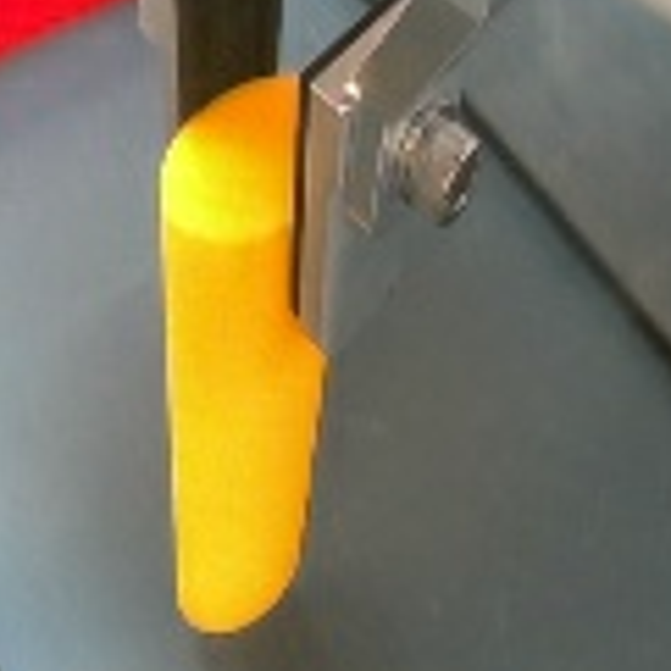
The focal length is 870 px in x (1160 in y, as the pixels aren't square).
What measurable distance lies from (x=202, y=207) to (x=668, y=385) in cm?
18.8

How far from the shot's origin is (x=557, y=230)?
0.998 ft

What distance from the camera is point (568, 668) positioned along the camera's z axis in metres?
0.23

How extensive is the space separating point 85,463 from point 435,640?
0.340 feet

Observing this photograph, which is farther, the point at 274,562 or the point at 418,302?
the point at 418,302

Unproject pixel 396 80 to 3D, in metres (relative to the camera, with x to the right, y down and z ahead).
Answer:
(0.008, -0.024, 0.114)

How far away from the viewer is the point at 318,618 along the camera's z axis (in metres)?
0.23

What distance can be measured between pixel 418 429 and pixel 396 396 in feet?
0.03

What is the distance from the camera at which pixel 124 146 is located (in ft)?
0.98

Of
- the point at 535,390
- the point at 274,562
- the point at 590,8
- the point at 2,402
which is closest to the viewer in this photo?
the point at 274,562

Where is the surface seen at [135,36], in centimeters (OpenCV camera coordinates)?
(-7.6, -8.5, 32.6)

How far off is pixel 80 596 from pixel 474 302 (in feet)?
0.46

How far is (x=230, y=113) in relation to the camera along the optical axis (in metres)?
0.15

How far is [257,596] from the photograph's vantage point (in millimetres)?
204

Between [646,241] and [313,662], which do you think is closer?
[313,662]

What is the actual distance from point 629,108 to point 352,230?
19.0 centimetres

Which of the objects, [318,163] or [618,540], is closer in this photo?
[318,163]

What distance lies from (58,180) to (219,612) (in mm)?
139

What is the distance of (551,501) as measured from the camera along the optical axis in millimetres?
255

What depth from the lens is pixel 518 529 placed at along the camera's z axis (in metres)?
0.25

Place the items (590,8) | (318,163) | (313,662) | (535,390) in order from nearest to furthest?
(318,163) < (313,662) < (535,390) < (590,8)

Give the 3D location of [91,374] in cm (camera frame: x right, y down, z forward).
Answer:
(-7.4, 0.9, 25.5)

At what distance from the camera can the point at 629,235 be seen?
28.6 centimetres
